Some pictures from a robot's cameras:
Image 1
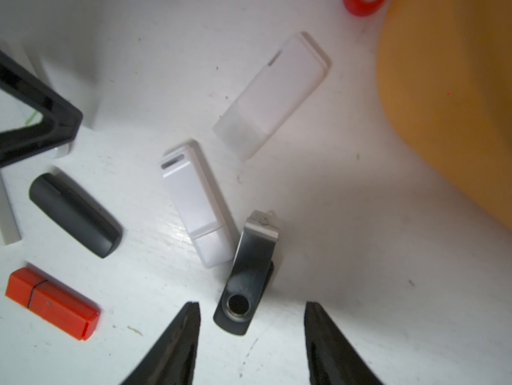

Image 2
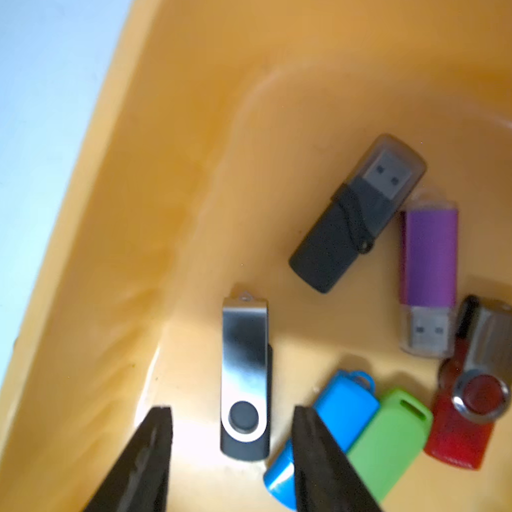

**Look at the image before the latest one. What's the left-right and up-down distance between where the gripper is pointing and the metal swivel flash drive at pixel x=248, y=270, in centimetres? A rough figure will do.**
Right: 0 centimetres, then up: 1 centimetre

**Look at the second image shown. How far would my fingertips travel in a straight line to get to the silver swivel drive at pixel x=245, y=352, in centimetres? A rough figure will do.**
3 centimetres

